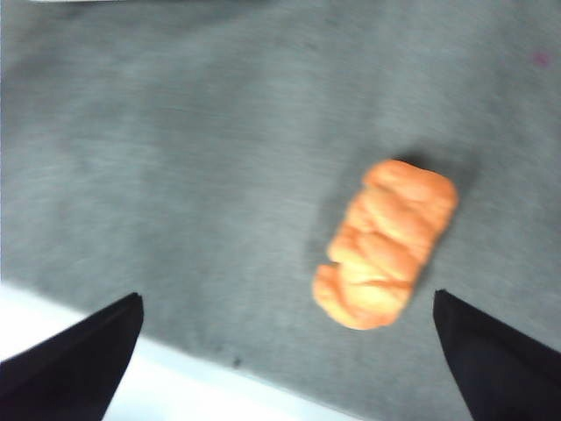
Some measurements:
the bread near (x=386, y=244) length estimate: 10.5 centimetres
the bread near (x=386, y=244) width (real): 5.6 centimetres
